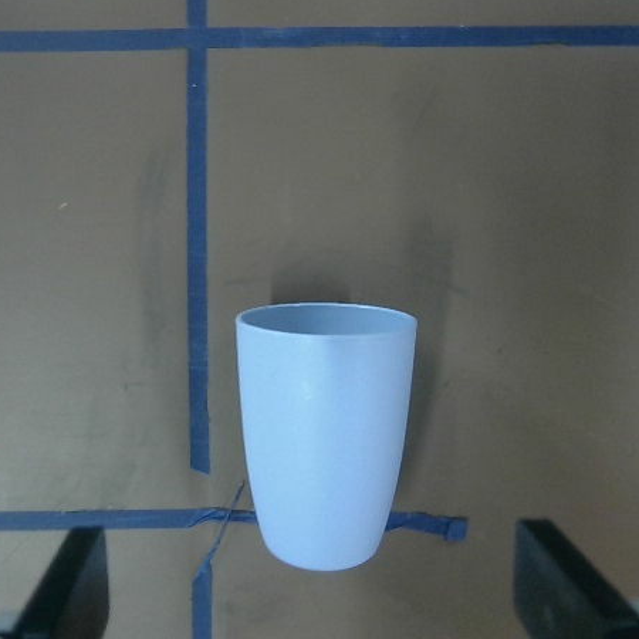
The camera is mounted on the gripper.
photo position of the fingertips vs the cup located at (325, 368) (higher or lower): lower
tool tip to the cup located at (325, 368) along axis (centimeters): 10.0
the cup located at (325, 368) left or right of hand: right
